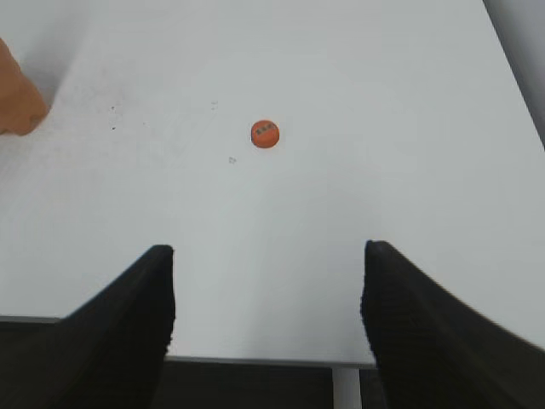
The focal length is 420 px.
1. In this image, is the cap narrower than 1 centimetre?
Nope
